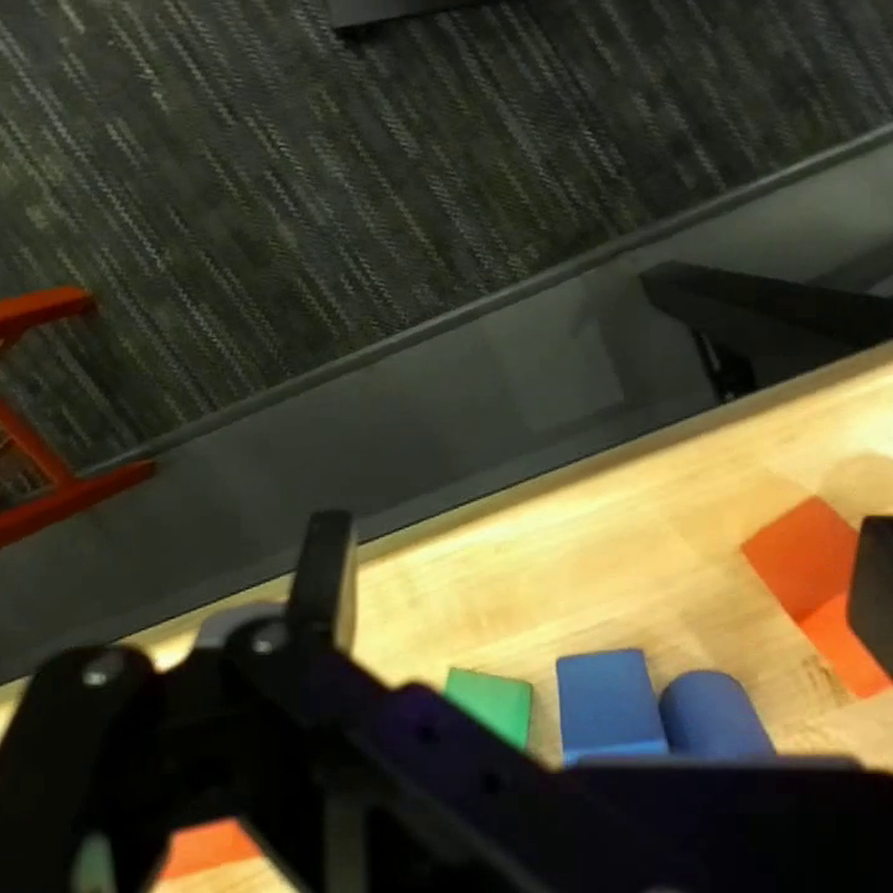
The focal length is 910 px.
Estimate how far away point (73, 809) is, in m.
0.084
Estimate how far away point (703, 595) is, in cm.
38.4
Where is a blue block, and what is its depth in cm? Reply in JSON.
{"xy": [613, 727], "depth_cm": 33.2}
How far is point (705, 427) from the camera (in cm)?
38.2
